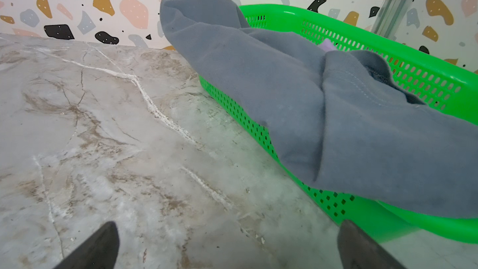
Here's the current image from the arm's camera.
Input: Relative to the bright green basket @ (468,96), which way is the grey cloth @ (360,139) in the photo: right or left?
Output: Left
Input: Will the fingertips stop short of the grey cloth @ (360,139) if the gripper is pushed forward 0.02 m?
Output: Yes
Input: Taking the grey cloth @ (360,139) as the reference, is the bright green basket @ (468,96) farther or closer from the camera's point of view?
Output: Farther
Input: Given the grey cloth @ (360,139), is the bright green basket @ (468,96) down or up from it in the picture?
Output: Up
